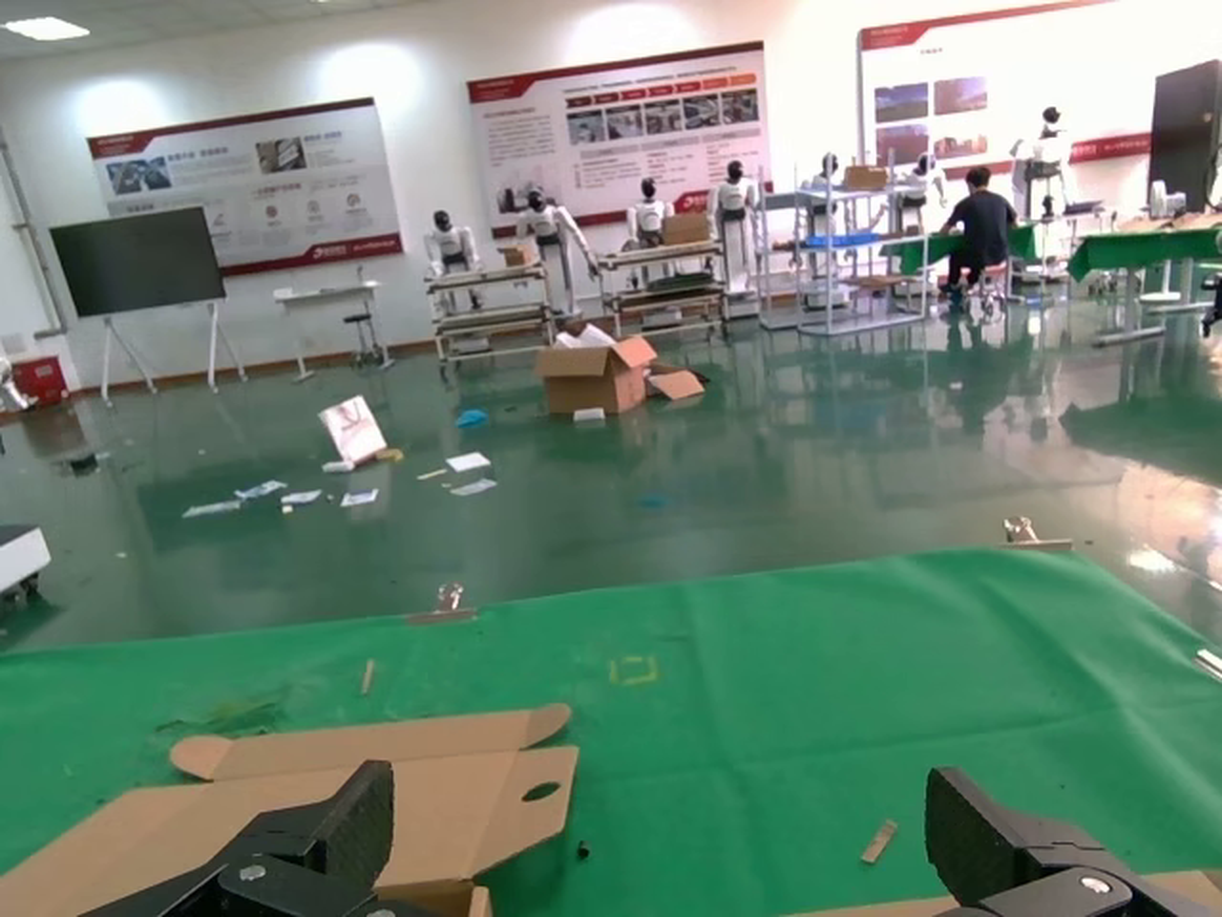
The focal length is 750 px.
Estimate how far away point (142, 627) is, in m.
2.666
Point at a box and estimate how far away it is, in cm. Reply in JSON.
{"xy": [583, 377], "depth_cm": 434.4}
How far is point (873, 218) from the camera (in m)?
6.243
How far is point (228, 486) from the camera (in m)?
4.084
